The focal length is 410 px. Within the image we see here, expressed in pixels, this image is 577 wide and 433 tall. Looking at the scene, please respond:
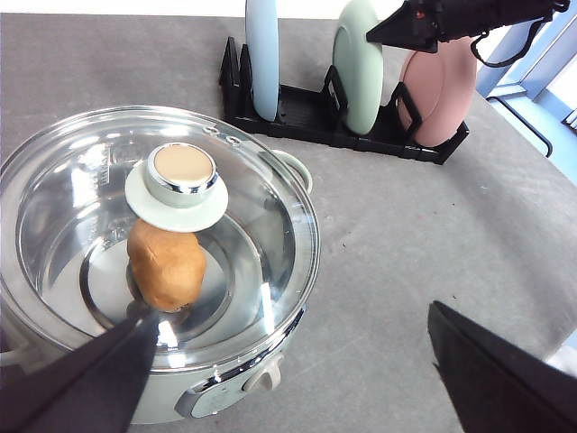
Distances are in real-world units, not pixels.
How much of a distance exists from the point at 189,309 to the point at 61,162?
171 millimetres

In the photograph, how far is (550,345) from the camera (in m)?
0.569

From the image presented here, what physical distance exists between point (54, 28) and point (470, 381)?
74.2 cm

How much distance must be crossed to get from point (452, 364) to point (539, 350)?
0.548m

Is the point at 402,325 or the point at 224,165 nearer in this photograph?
the point at 224,165

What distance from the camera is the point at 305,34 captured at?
896 millimetres

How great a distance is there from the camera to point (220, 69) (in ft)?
2.321

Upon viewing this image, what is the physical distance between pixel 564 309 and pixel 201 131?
0.594m

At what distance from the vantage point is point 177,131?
0.385 m

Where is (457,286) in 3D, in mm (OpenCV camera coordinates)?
(221, 99, 579)

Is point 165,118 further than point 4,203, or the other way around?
point 165,118

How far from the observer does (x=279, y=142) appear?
64.0 cm

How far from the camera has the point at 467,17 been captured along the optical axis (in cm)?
47.5

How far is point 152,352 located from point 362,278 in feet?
1.410

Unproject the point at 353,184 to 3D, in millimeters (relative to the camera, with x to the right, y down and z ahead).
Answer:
(84, -49, 639)

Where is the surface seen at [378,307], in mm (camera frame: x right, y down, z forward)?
(97, 113, 508)

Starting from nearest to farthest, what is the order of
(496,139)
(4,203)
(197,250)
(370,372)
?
1. (4,203)
2. (197,250)
3. (370,372)
4. (496,139)

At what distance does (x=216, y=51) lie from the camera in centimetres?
73.6

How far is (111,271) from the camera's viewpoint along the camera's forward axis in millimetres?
390

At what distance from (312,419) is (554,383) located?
0.360m

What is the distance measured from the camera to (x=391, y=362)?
467 mm

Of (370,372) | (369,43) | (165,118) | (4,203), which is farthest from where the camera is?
(369,43)

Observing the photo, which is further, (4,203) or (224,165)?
(224,165)
